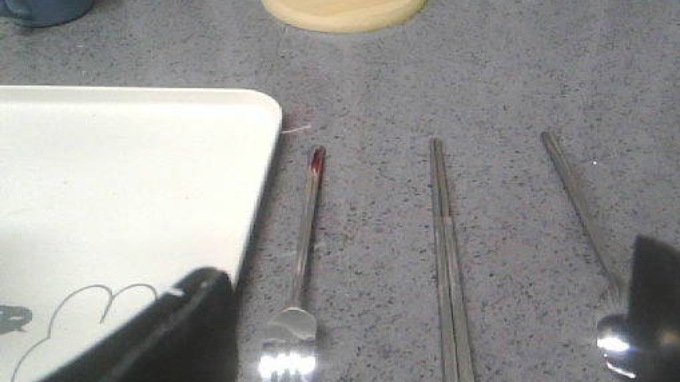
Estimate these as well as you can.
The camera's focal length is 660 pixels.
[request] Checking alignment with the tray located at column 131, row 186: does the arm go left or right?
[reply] Left for the tray located at column 131, row 186.
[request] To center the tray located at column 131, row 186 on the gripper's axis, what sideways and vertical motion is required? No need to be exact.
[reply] Shift 18 centimetres left and 10 centimetres down.
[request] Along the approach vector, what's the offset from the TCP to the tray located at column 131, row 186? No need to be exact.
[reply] 26 centimetres forward.
